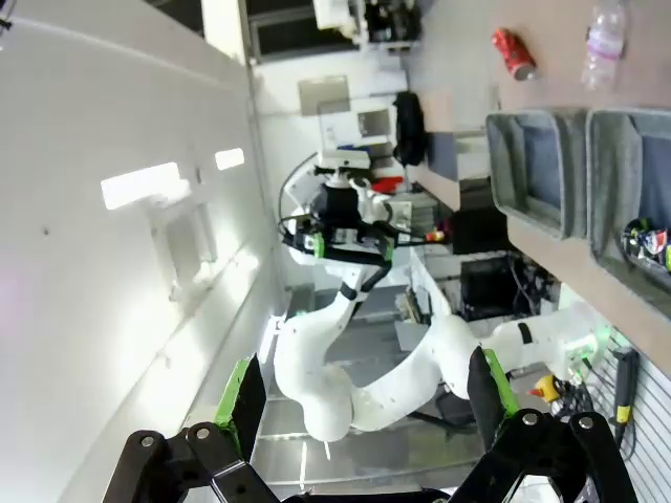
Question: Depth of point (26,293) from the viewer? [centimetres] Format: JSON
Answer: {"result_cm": 129.7}

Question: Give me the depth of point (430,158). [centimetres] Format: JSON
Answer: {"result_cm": 208.0}

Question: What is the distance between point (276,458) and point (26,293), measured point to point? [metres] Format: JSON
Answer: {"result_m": 2.949}

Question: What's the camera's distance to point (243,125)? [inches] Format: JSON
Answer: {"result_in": 201.8}

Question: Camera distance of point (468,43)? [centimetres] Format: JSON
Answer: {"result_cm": 286.6}

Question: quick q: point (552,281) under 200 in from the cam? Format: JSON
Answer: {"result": true}

